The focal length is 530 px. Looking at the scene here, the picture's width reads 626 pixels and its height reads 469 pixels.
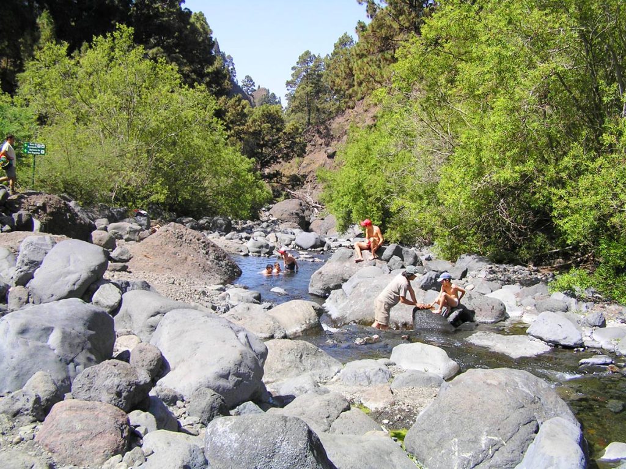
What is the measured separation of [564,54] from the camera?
42.0 ft

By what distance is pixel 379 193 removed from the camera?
23531 mm

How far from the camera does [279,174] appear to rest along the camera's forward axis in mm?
51281

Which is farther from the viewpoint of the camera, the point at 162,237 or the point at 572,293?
the point at 162,237

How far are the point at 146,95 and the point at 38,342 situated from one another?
23.3 m

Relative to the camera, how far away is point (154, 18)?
40.8m

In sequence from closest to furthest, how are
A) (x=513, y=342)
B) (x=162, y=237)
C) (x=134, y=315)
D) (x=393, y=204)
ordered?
(x=134, y=315), (x=513, y=342), (x=162, y=237), (x=393, y=204)

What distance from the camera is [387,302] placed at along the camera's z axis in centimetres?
1147

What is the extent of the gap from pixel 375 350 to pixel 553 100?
8225 millimetres

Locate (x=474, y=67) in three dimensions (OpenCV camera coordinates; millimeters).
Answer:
(4608, -4782, 15148)

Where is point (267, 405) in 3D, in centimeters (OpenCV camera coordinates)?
(-56, 208, 646)

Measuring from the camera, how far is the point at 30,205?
1348 cm

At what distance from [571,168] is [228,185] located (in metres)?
22.2

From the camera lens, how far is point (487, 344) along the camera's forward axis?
32.5 ft

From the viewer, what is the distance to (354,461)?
15.5 feet

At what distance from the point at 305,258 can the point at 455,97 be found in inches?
357

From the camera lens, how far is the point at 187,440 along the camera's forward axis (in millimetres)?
4438

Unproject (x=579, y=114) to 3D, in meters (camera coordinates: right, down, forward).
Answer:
(6.74, -3.03, 13.41)

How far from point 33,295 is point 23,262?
3.94 feet

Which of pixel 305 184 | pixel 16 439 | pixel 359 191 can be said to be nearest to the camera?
pixel 16 439

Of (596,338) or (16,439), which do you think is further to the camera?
(596,338)

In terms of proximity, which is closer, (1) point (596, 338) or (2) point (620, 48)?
(1) point (596, 338)

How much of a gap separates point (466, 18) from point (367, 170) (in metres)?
9.21
